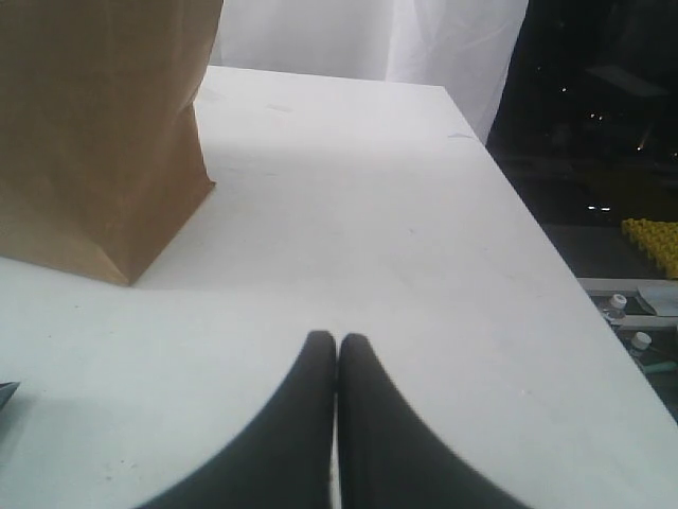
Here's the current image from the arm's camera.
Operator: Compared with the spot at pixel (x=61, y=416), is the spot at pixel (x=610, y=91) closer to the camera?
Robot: No.
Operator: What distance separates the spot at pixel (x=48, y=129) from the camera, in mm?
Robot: The estimated depth of the spot at pixel (x=48, y=129) from the camera is 281 mm.
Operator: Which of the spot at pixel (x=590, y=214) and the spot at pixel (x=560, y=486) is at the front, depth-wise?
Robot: Of the spot at pixel (x=590, y=214) and the spot at pixel (x=560, y=486), the lower depth value goes to the spot at pixel (x=560, y=486).
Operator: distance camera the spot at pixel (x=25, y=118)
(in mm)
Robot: From the lens, the spot at pixel (x=25, y=118) is about 275 mm away.
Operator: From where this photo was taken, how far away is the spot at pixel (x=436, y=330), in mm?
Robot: From where the picture was taken, the spot at pixel (x=436, y=330) is about 344 mm away.
